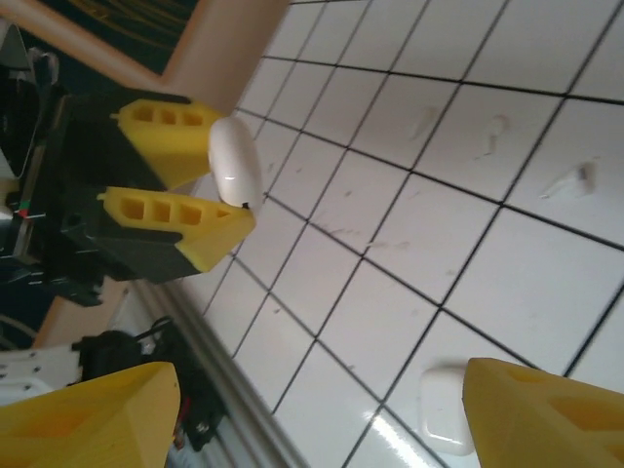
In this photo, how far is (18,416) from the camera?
66mm

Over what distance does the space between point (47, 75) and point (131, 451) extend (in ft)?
2.237

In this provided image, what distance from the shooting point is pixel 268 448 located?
0.408 m

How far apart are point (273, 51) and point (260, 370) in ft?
1.688

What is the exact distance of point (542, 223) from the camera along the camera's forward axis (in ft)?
0.965

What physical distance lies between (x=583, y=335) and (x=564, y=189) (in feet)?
0.356

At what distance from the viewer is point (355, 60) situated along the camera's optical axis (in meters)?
0.501

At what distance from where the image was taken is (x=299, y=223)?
480 millimetres

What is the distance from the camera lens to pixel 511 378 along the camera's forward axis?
7.6 cm

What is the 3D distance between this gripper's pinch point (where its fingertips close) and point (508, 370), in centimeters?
4.2

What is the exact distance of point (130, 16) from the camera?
60.5 cm

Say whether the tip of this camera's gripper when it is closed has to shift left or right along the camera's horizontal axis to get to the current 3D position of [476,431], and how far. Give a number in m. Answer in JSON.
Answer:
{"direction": "right", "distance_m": 0.035}

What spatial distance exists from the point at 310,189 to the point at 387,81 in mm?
157

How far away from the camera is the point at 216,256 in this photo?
0.603 ft

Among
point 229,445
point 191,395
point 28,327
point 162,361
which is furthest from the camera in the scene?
point 28,327

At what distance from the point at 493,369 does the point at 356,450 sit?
1.012ft

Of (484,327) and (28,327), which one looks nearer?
(484,327)

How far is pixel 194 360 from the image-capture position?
1.760 feet

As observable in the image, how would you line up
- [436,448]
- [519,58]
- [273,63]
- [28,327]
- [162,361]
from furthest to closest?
[28,327] → [273,63] → [162,361] → [519,58] → [436,448]

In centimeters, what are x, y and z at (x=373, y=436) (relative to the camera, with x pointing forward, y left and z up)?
(33.5, -5.4, -17.3)

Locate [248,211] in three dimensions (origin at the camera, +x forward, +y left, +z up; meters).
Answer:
(0.181, 0.030, 0.013)

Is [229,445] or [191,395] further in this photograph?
[191,395]

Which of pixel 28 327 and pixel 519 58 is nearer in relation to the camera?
pixel 519 58

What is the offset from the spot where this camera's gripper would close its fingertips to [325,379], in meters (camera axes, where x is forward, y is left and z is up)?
(0.294, -0.011, -0.108)

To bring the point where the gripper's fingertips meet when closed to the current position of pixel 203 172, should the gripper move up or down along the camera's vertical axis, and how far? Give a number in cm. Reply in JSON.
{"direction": "up", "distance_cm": 7.1}

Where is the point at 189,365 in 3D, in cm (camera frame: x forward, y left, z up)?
(53.1, 16.9, -17.6)

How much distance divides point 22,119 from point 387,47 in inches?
16.27
